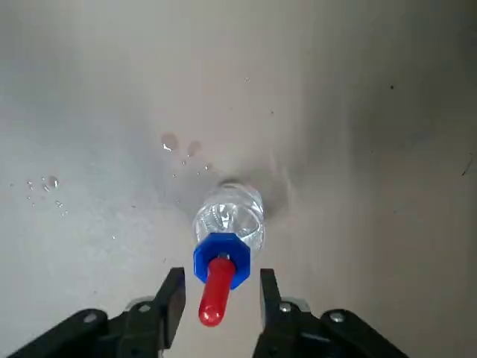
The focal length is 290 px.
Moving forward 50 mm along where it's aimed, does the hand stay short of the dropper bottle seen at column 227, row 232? no
